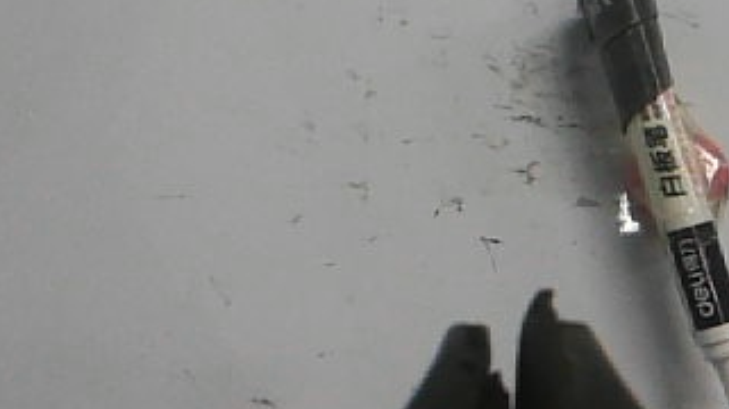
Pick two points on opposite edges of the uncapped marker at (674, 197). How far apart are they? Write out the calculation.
Actual size ~ 1.8 cm
Edges: (647, 207), (707, 186)
Size in pixels = sqrt((707 - 647)**2 + (207 - 186)**2) = 64 px
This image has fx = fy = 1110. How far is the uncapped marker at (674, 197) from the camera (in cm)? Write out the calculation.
Depth = focal length * actual size / size in pixels = 1110 * 1.8 / 64 = 31.2 cm
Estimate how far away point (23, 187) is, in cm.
33.9
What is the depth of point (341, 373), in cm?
33.1
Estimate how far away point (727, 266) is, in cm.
31.1
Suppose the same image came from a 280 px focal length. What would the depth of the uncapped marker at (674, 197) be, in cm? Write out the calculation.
Depth = focal length * actual size / size in pixels = 280 * 1.8 / 64 = 7.9 cm
